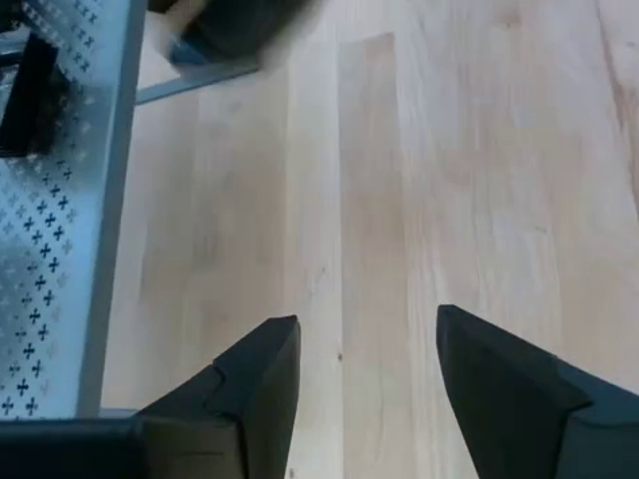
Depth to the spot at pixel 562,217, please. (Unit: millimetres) 270 millimetres
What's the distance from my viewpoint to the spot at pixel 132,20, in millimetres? 240 millimetres
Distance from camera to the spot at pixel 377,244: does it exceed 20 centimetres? Yep
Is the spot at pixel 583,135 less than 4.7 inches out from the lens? Nope
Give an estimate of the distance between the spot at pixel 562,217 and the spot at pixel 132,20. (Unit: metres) 0.278 metres
